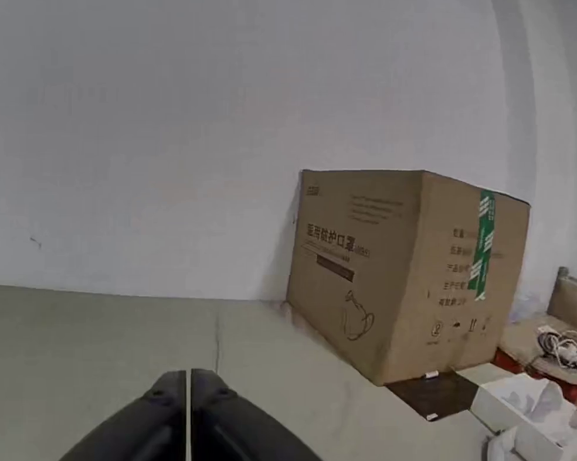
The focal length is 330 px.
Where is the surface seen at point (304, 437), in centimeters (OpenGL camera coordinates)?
(4.9, -35.2, -51.3)

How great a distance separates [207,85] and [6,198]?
792 millimetres

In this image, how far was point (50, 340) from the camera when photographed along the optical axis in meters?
0.607

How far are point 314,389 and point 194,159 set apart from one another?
0.792m

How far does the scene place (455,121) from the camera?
4.788 ft

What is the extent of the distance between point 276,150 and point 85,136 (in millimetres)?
658

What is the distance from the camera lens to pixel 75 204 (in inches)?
36.06

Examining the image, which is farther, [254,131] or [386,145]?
[386,145]

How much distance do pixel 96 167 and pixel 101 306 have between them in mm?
451

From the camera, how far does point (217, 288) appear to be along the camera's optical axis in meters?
1.164

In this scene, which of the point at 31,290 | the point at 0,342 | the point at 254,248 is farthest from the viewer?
the point at 254,248

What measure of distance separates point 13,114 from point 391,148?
55.68 inches

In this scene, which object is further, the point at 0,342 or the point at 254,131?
the point at 254,131

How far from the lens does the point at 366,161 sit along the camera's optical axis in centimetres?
129.9

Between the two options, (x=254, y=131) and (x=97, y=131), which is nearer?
(x=97, y=131)

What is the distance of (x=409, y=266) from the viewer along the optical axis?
0.714m

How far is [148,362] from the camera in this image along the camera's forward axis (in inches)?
25.29

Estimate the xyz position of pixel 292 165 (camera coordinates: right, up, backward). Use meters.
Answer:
(0.021, 0.234, -1.206)

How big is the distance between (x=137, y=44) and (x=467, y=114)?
1.496 m

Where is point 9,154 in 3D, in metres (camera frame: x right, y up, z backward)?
(-0.882, 0.264, -0.792)

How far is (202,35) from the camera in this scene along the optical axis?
996 mm

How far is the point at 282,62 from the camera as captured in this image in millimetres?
1120

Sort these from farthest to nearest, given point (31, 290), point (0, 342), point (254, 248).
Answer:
point (254, 248) → point (31, 290) → point (0, 342)
